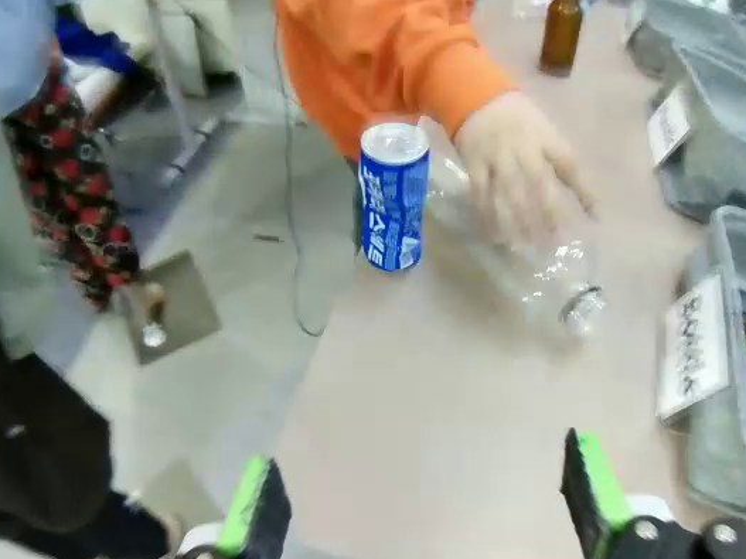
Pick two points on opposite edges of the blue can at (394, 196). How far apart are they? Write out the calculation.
True size ≈ 5.6 cm
Opposite edges: (358, 196), (426, 196)
Size in pixels = 426 − 358 = 68 px
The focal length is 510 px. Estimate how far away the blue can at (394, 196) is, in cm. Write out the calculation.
Distance from the camera = focal length × true size / size in pixels = 510 × 5.6 / 68 = 42.0 cm
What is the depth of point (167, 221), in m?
1.79
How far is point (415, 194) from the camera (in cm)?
38.9
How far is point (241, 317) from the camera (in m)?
1.52
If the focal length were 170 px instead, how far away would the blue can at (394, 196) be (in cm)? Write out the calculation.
Distance from the camera = focal length × true size / size in pixels = 170 × 5.6 / 68 = 14.0 cm
